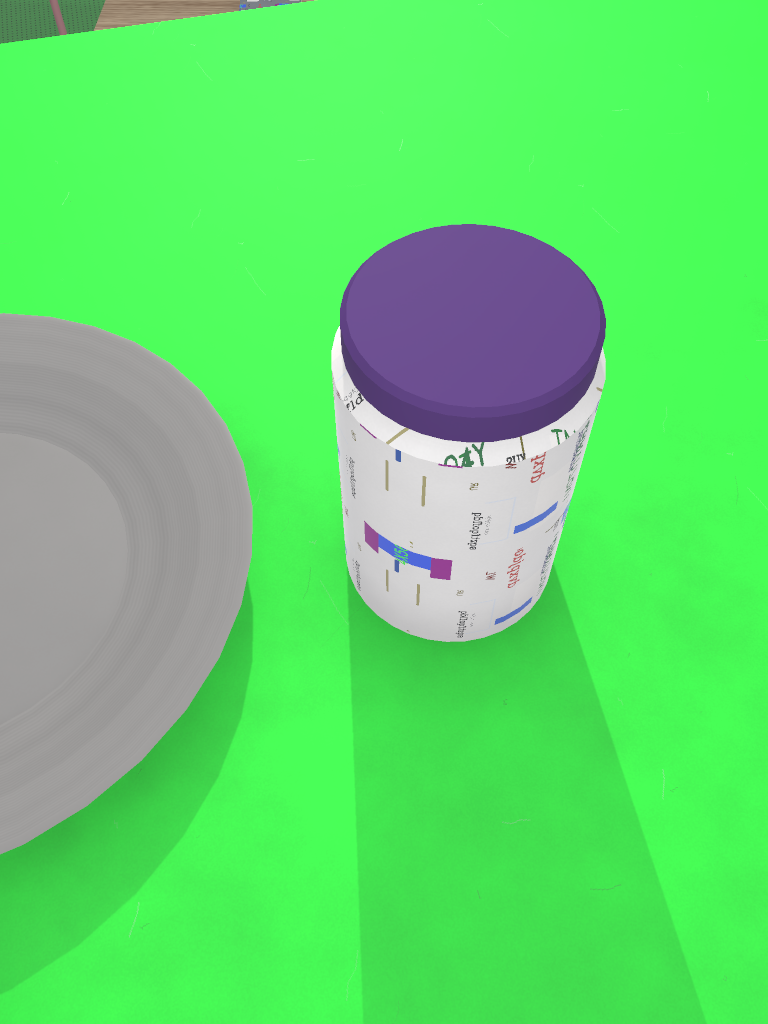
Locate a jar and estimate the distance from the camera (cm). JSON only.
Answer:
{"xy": [462, 423], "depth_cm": 25.8}

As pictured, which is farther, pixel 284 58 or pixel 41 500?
pixel 284 58

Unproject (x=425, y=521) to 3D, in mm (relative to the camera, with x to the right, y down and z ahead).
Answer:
(13, 3, 296)

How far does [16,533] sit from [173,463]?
71 millimetres

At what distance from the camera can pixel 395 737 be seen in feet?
1.15

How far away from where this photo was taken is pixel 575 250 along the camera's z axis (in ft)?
1.62

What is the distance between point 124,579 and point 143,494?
0.129 ft

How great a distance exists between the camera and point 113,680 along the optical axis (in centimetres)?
35.3

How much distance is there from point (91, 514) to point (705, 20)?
1.659ft

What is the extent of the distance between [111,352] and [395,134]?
0.23 m

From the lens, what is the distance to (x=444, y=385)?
0.848 feet

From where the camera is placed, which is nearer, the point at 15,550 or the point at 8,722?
the point at 8,722

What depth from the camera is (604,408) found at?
1.428ft

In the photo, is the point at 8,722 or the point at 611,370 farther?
the point at 611,370

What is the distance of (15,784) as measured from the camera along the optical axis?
0.33 metres

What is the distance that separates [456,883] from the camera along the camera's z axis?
322 millimetres

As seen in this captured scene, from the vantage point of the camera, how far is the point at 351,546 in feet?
1.16

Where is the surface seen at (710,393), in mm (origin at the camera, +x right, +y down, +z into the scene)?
(152, -55, 440)
